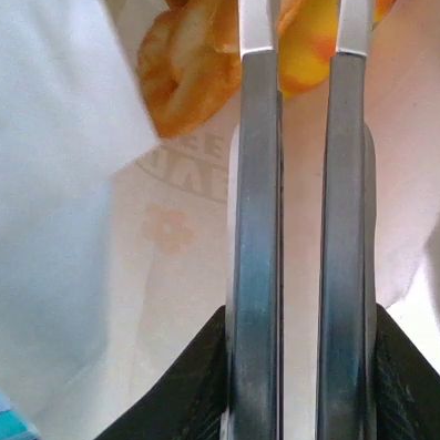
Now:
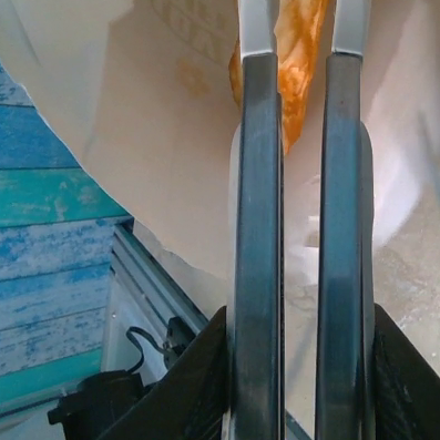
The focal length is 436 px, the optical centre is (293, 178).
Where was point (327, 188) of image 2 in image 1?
moved
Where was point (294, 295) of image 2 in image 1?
[289, 350]
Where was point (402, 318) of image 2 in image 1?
hidden
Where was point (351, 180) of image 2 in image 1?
moved
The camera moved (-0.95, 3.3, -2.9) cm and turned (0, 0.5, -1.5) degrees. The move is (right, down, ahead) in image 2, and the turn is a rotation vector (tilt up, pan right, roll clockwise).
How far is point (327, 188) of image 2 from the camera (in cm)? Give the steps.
Match in image 1: it moved, so can't triangulate
Estimated depth ≈ 7.8 cm
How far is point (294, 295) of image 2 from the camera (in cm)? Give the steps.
Match in image 1: (289, 350)
Lens distortion: small
With the camera's turn undone = (289, 350) rotated by (0, -0.5, 1.5) degrees = (281, 350)
Shift in y = 350 - 295 = 55 px
Pixels from centre = 350 - 178 = 172 px
Depth = (focal length * move down - pixels from centre * move ahead) / shift = (436 * 3.3 - 172 * (-2.9)) / 55 = (1438.8 - (-498.8)) / 55 = 1937.6 / 55 = 35.2 cm
